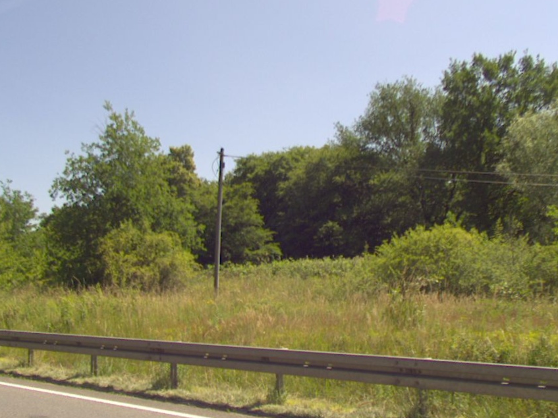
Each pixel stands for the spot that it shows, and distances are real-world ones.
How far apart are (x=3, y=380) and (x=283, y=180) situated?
46105mm

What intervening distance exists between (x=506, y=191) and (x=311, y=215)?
44.4 ft

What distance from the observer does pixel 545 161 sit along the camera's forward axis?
123 feet

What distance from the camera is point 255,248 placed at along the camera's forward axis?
4641 cm

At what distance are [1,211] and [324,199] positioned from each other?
24.0 metres

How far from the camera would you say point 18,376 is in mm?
10710

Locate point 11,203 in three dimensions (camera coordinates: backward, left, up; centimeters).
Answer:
(-3635, 1505, 32)

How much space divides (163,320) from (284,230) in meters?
37.7

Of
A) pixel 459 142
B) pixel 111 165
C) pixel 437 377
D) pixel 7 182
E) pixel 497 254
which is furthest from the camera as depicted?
pixel 459 142

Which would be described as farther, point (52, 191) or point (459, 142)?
point (459, 142)

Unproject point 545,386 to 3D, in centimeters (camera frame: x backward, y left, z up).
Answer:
(-592, -239, -156)

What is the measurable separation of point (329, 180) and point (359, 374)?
147 ft

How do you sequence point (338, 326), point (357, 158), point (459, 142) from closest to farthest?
point (338, 326) → point (459, 142) → point (357, 158)

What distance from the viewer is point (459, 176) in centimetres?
4849

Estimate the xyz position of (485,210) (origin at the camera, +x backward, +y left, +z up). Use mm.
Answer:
(-46882, -14337, -162)

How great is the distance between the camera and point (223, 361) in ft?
27.5

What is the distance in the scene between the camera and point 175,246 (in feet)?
90.1

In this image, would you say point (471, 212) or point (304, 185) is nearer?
point (471, 212)

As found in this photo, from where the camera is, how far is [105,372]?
416 inches

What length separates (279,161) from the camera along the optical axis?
56.7 meters

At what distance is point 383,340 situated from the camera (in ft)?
35.6

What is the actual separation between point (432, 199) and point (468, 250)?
23.1 m

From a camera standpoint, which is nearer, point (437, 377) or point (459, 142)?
point (437, 377)
